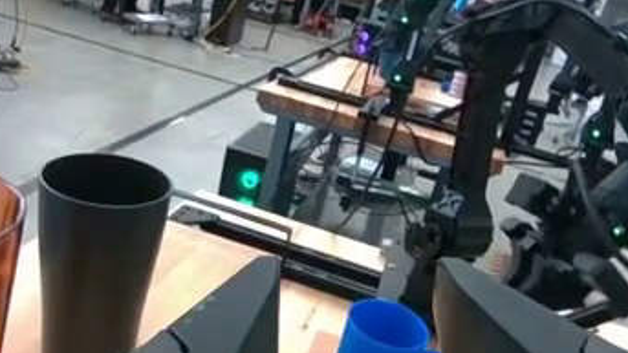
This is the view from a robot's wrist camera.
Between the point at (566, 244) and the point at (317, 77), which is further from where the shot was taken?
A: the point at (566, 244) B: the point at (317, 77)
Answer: B
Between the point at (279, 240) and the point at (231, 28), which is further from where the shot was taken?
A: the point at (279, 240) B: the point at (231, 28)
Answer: B
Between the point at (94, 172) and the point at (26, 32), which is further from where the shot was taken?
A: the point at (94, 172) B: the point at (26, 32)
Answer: B
